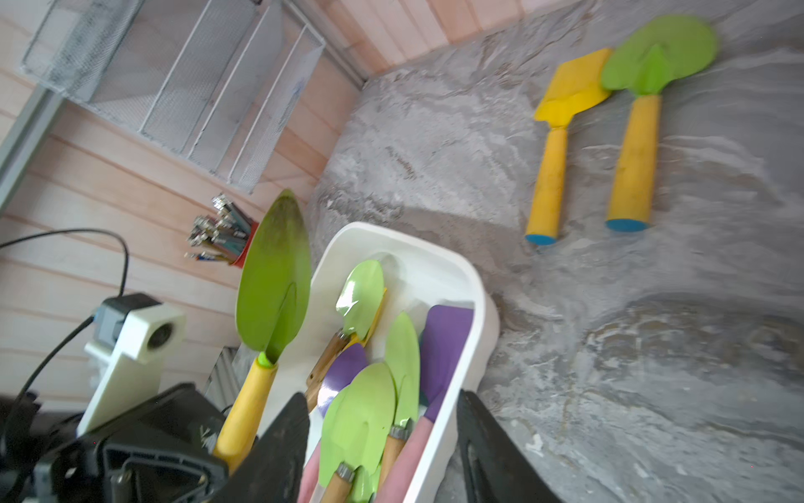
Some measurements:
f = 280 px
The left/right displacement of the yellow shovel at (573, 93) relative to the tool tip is 0.18 m right.
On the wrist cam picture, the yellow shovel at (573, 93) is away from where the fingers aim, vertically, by 0.09 m up.
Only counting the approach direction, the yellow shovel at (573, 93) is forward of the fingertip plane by 0.24 m.
